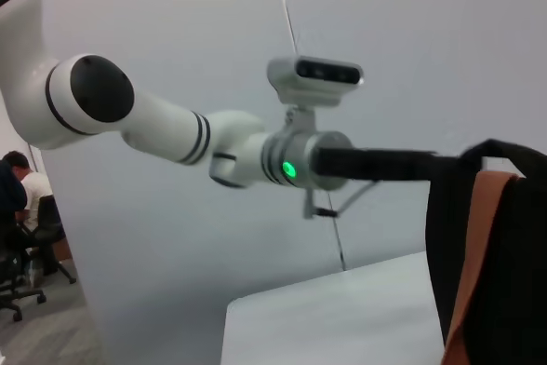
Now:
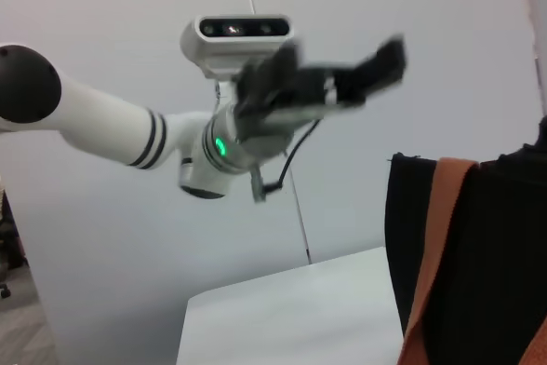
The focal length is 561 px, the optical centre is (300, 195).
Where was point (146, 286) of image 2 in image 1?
[187, 291]
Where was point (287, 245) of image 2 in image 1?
[322, 251]
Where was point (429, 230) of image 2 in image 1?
[469, 239]
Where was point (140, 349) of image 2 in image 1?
[181, 352]
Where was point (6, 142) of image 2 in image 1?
[57, 155]
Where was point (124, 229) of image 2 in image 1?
[166, 237]
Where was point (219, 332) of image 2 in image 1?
[260, 336]
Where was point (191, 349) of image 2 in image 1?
[234, 351]
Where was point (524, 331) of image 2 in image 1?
out of view
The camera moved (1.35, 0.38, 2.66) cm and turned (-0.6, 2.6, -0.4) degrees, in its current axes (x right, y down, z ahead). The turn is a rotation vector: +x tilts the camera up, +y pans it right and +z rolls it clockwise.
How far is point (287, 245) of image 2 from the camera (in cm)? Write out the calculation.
Same point in image 1: (322, 251)
Lens distortion: small
With the camera's turn undone = (322, 251) rotated by (0.6, -2.6, 0.4) degrees = (296, 245)
Disparity in x = 296 - 287 = 9 px, too small to triangulate
Depth ≈ 86.4 cm
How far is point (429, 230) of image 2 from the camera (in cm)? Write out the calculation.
Same point in image 1: (469, 239)
Lens distortion: small
With the camera's turn undone = (469, 239) rotated by (0.6, -2.6, 0.4) degrees = (441, 234)
Disparity in x = 441 - 429 = 12 px
Pixels from centre = 441 - 300 = 141 px
Depth = (focal length × move right - pixels from centre × move ahead) / disparity = (561 × 1.35 - 141 × 2.66) / 12 = (757.35 - 375.06) / 12 = 382.29 / 12 = 31.9 cm
